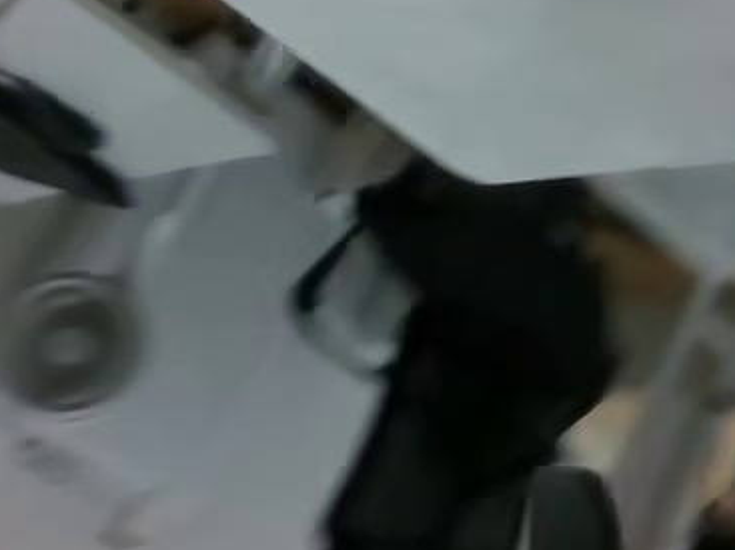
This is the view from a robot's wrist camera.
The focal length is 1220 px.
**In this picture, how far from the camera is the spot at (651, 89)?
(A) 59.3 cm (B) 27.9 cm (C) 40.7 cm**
(A)

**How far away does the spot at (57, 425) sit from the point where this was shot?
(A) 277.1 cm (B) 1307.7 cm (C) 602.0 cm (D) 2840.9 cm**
(A)

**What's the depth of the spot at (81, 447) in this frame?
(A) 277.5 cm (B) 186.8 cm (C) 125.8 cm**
(A)

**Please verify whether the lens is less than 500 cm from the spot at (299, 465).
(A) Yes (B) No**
(A)

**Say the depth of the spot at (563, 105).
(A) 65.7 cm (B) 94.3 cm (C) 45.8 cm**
(A)

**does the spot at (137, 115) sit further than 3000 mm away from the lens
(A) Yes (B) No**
(B)

